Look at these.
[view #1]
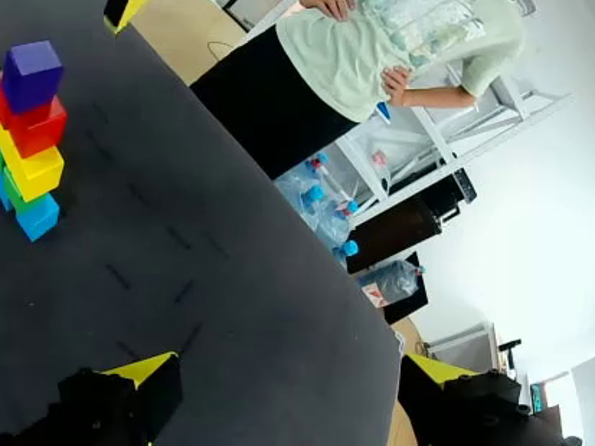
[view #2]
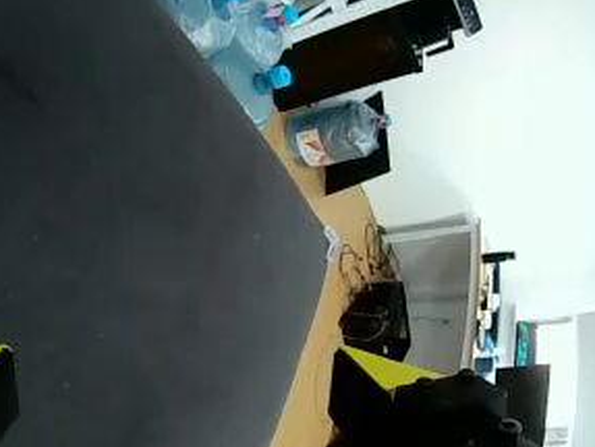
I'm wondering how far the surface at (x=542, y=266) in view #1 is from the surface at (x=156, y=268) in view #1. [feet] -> 7.9 feet
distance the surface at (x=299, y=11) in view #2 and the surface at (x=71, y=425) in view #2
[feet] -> 5.3 feet
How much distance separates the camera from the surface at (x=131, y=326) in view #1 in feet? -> 0.7 feet
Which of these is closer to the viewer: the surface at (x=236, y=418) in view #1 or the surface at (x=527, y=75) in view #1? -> the surface at (x=236, y=418) in view #1
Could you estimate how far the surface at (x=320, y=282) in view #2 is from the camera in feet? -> 1.9 feet
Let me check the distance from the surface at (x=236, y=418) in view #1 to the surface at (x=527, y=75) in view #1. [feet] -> 6.8 feet
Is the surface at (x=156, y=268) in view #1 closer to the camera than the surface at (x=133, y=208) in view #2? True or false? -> true
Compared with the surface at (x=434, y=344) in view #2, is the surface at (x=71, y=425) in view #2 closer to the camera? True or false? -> true
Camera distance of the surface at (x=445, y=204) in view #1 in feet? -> 5.7 feet
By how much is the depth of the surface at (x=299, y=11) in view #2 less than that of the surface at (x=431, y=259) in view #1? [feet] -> 1.7 feet
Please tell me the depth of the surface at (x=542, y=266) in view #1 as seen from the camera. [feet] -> 5.6 feet
